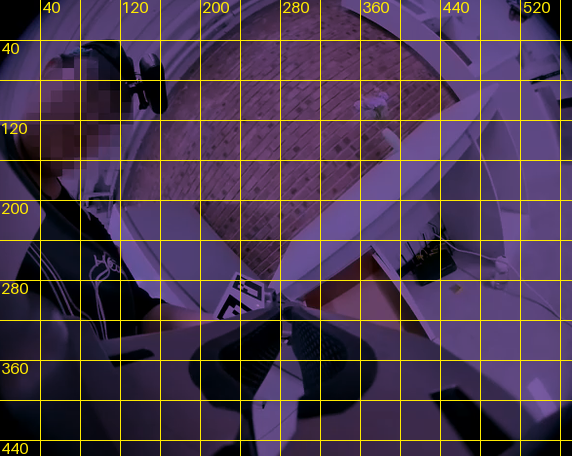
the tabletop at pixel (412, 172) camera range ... 32.8cm
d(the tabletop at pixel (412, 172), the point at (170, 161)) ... 168.8cm
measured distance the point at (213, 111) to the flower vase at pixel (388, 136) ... 125.9cm
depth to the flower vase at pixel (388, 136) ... 61.7cm
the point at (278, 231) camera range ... 108.5cm
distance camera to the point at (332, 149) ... 89.1cm
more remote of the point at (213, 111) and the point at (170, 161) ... The point at (170, 161)
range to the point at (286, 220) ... 105.6cm
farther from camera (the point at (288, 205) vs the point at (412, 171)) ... The point at (288, 205)
